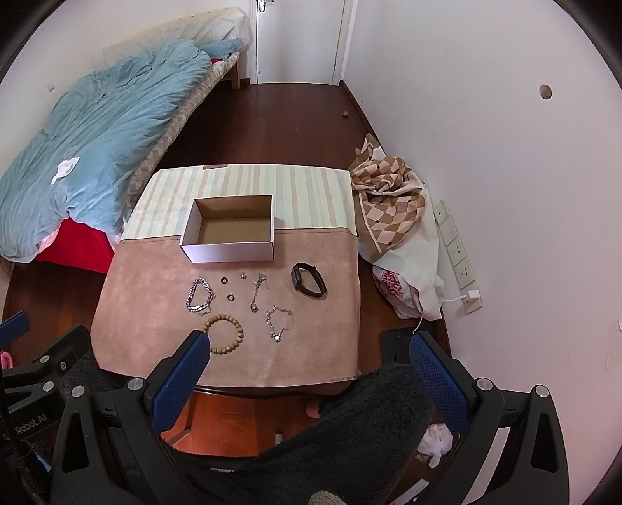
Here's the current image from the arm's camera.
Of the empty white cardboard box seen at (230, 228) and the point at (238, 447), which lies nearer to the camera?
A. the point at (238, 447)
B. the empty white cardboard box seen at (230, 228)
B.
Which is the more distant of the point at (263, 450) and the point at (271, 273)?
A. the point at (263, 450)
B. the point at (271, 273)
A.
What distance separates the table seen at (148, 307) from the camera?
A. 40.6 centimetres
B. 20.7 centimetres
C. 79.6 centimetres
A.
